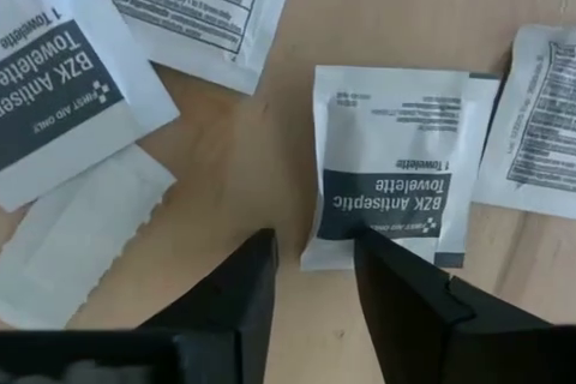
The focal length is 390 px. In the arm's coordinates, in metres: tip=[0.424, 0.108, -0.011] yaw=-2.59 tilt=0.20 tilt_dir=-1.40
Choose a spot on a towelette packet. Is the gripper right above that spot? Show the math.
Towelette packet: at (394, 185)
Spot straight below the gripper: (323, 248)
Gap right in the picture ≈ 0.018 m
Gap up in the picture ≈ 0.018 m
Picture right, in the arm's axes = (cos(yaw), sin(yaw)) = (cos(-2.59), sin(-2.59)) = (-0.852, -0.524)
Picture up, in the arm's axes = (-sin(yaw), cos(yaw)) = (0.524, -0.852)
Move = gap right · picture right + gap up · picture up = 0.018 · (-0.852, -0.524) + 0.018 · (0.524, -0.852) = (-0.006, -0.025) m
Target = tip + move = (0.424, 0.108) + (-0.006, -0.025) = (0.418, 0.083) m
Length of the move = √((-0.006)² + (-0.025)²) = 0.026 m
Lined up (within 0.02 m)? 0.026 ≥ 0.02, so no
